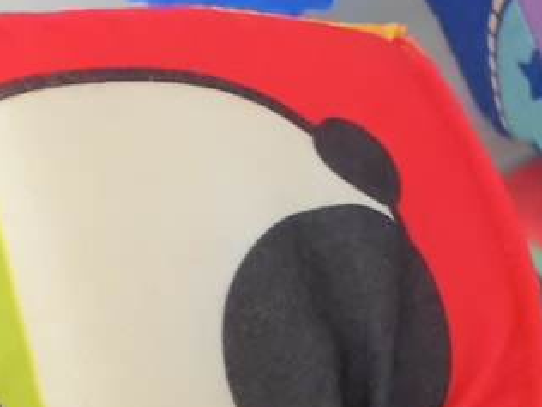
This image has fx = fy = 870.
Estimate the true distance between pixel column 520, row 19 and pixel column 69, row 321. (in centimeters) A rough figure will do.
I get 14 cm.

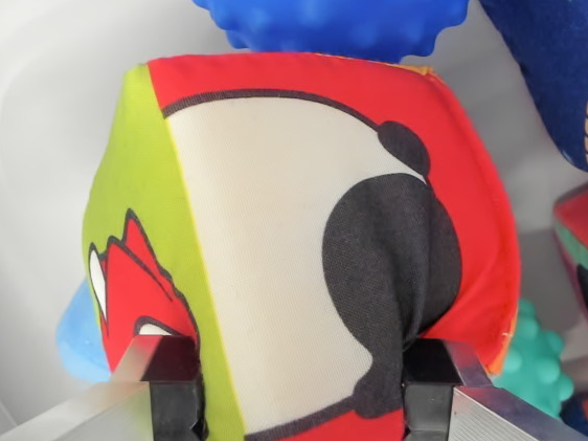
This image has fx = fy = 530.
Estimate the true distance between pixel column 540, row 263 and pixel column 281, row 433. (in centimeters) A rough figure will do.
I get 14 cm.

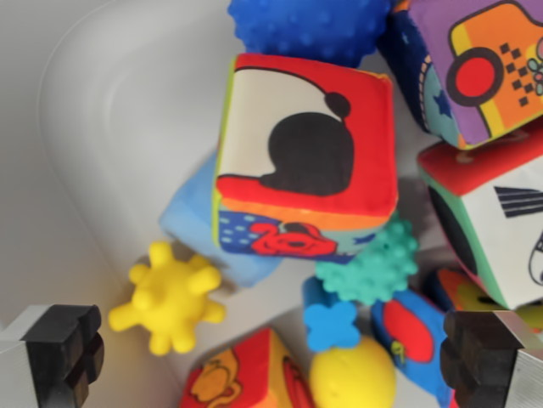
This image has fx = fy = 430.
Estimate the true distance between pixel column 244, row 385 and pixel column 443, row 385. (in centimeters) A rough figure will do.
I get 13 cm.

